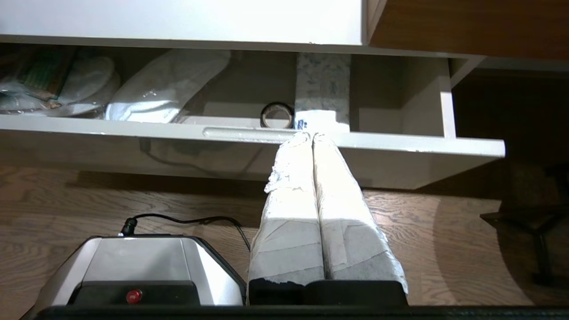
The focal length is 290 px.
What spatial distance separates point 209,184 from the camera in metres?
0.92

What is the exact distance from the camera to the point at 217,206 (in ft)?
2.96

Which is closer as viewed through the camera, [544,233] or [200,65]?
[200,65]

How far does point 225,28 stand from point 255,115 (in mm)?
209

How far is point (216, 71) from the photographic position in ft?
1.82

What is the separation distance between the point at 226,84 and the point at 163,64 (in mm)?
125

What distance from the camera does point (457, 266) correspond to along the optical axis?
865 millimetres

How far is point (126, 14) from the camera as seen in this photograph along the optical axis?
37.2 cm

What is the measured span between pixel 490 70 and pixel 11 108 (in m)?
1.33

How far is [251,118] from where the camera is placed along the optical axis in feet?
1.82

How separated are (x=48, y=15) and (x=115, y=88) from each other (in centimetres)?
19.4

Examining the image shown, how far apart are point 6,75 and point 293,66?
0.52 metres

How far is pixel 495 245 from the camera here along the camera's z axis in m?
0.89

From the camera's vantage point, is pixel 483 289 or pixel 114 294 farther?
pixel 483 289

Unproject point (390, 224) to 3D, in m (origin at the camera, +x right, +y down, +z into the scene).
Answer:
(0.314, 0.195, 0.877)

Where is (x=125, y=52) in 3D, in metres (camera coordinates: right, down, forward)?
(-0.342, -0.228, 0.599)

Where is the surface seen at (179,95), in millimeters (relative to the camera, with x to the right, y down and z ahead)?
(-205, -124, 543)

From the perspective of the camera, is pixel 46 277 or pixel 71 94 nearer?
pixel 71 94

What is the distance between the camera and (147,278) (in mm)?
612

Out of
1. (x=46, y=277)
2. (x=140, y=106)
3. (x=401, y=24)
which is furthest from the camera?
(x=46, y=277)

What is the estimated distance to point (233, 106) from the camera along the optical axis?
0.55 meters

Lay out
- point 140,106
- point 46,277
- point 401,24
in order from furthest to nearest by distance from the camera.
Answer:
point 46,277
point 140,106
point 401,24

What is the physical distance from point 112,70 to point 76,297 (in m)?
0.48
